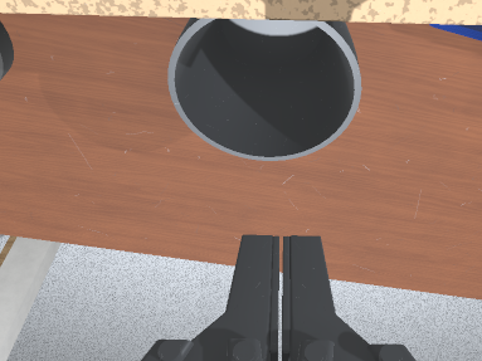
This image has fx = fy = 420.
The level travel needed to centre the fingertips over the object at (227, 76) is 5 cm.
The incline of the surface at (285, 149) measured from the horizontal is 87°.
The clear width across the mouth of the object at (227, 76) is 10 cm.
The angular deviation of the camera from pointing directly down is 50°.
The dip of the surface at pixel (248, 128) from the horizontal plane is 84°.
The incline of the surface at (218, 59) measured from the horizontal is 75°.
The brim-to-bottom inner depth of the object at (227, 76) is 8 cm.
